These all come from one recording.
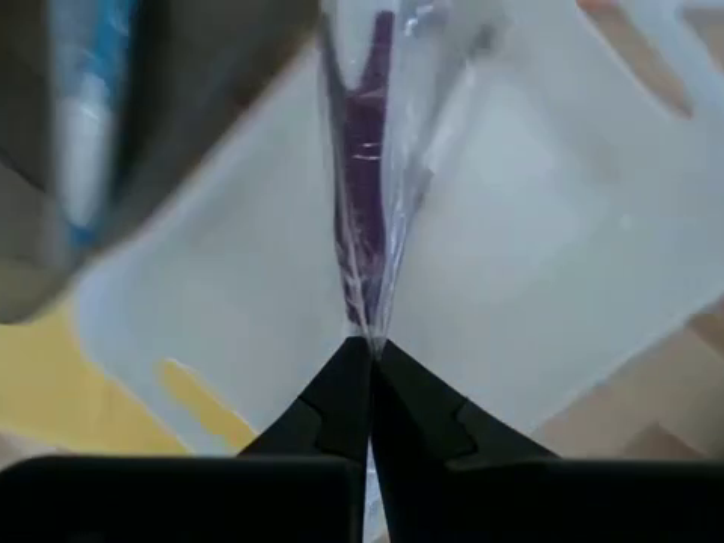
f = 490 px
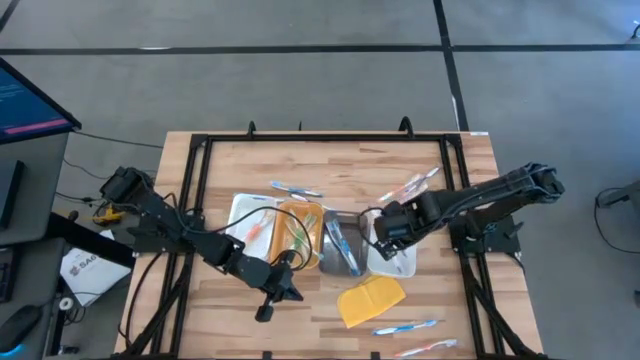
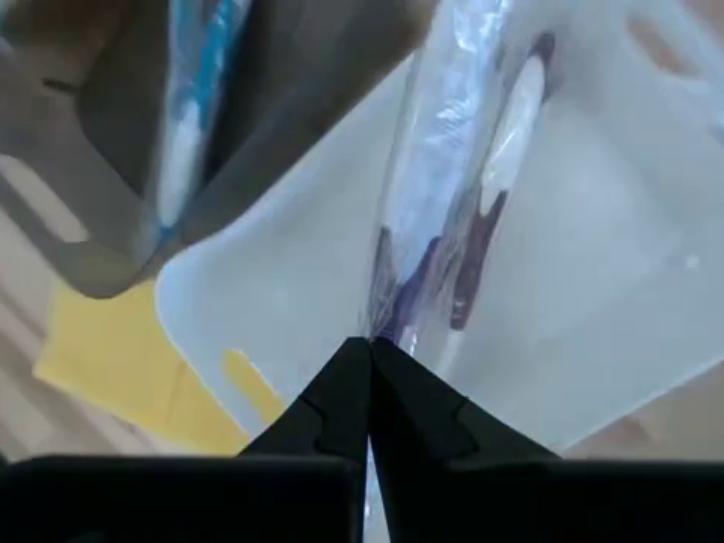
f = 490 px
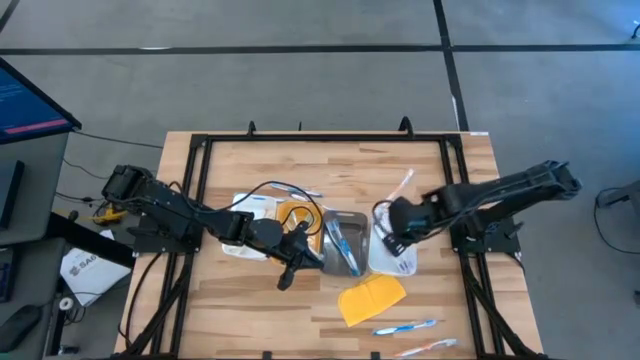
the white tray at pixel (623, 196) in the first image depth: 222 millimetres.
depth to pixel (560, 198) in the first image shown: 222 millimetres.
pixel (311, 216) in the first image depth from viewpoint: 225 millimetres.
